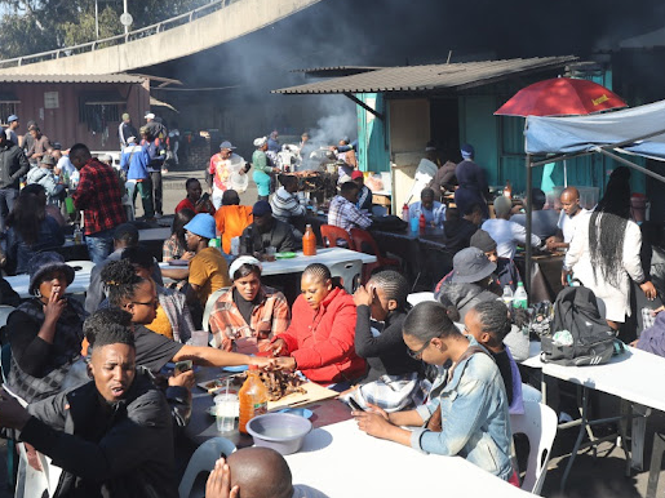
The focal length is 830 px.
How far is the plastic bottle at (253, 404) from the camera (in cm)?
419.5
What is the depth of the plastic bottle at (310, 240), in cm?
839.8
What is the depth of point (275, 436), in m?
3.97
